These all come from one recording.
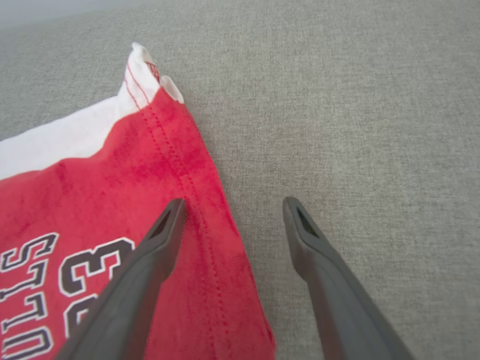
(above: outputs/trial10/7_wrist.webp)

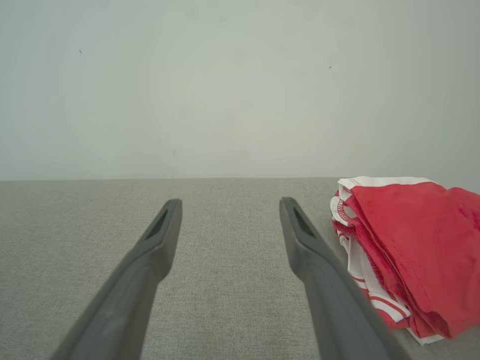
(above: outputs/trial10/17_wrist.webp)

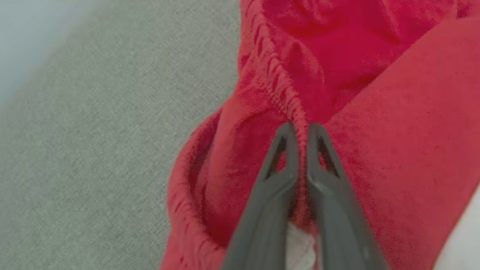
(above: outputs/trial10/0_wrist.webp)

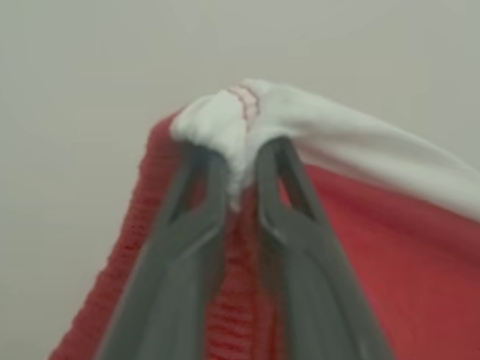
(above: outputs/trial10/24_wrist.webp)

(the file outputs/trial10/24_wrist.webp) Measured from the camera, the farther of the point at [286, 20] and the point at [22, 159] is the point at [286, 20].
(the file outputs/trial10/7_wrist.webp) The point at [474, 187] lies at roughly 10.8 cm from the camera.
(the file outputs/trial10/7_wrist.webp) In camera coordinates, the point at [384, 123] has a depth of 12.4 cm.
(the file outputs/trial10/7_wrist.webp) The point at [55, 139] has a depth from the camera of 13.4 cm.
